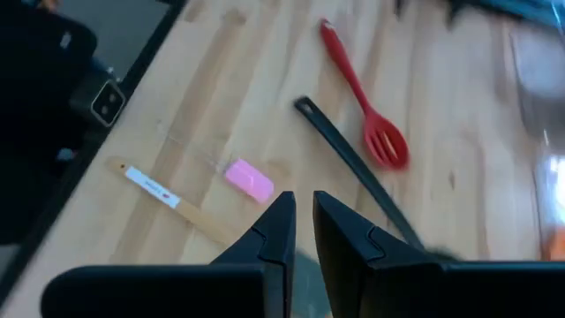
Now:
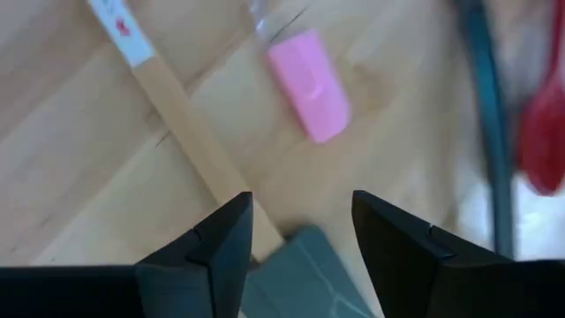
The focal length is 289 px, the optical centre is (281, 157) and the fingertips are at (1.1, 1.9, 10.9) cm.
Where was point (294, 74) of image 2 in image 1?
[239, 179]
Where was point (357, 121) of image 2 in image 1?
[279, 185]
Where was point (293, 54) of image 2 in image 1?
[235, 172]
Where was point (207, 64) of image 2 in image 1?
[201, 193]
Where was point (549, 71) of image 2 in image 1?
[363, 109]
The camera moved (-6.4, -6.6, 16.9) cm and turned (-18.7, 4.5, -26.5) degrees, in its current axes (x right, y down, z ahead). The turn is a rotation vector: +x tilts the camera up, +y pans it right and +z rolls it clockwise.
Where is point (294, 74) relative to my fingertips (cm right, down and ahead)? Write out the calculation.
In image 1: (239, 179)
Lens distortion: small
Without the rotation = (239, 179) rotated by (18.7, -4.5, 26.5) degrees = (231, 58)
Parallax in x = 231 - 294 = -63 px
Pixels from centre = 231 - 281 = -50 px
Depth = (focal length · move right - pixels from centre · move ahead) / parallax = (289 · (-6.4) - (-50) · 16.9) / (-63) = (-1849.6 - (-845)) / (-63) = -1004.6 / (-63) = 15.9 cm
Right of the camera = (x - centre x) · depth / focal length = (294 - 281) · 15.9 / 289 = 0.7 cm
Down from the camera = (y - centre y) · depth / focal length = (74 - 157) · 15.9 / 289 = -4.6 cm
From the fingertips = (right, down, depth) - fingertips = (0.7, -4.6, 15.9) - (1.1, 1.9, 10.9) = (-0.4, -6.5, 5.0) cm
Between the fingers? no
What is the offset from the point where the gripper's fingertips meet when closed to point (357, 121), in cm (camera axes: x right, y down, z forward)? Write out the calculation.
In image 1: (279, 185)
Lens distortion: small
Without the rotation = (279, 185) rotated by (18.7, -4.5, 26.5) degrees = (266, 83)
Parallax in x = 266 - 357 = -91 px
Pixels from centre = 266 - 281 = -15 px
Depth = (focal length · move right - pixels from centre · move ahead) / parallax = (289 · (-6.4) - (-15) · 16.9) / (-91) = (-1849.6 - (-253.5)) / (-91) = -1596.1 / (-91) = 17.5 cm
Right of the camera = (x - centre x) · depth / focal length = (357 - 281) · 17.5 / 289 = 4.6 cm
Down from the camera = (y - centre y) · depth / focal length = (121 - 157) · 17.5 / 289 = -2.2 cm
From the fingertips = (right, down, depth) - fingertips = (4.6, -2.2, 17.5) - (1.1, 1.9, 10.9) = (3.5, -4.1, 6.6) cm
Between the fingers? no
